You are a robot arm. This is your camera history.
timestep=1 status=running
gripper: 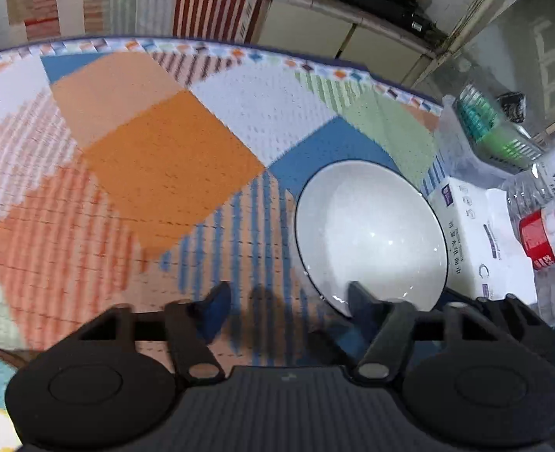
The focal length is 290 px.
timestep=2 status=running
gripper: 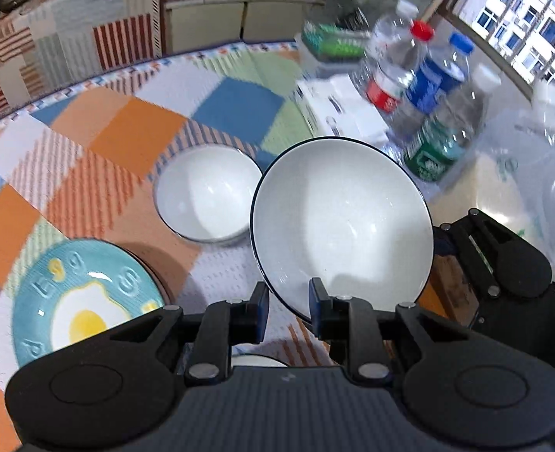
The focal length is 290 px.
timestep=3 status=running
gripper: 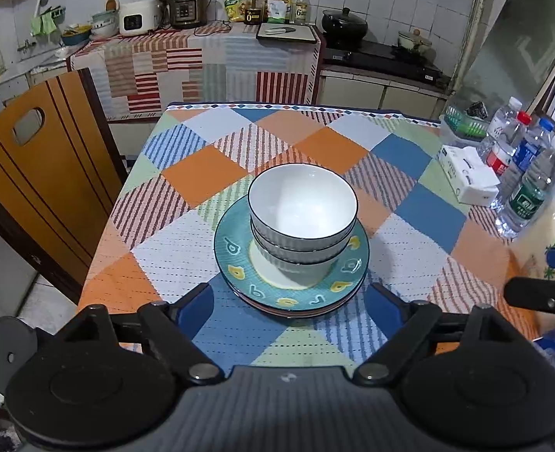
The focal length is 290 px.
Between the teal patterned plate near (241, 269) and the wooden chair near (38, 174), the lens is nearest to the teal patterned plate.
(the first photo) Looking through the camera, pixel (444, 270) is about 17.4 cm away.
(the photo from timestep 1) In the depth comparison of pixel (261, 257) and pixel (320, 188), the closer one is pixel (320, 188).
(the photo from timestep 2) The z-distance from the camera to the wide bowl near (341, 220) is 19.3 cm.
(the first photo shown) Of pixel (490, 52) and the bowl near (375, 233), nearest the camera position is the bowl near (375, 233).
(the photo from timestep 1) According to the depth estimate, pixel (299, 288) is 21.0 cm from the camera.
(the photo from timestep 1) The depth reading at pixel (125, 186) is 20.5 cm.
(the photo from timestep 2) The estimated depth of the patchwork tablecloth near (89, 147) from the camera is 36.0 cm.
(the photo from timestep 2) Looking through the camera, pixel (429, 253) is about 16.8 cm away.
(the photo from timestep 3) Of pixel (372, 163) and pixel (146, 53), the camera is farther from pixel (146, 53).
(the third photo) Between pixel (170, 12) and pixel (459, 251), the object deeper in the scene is pixel (170, 12).
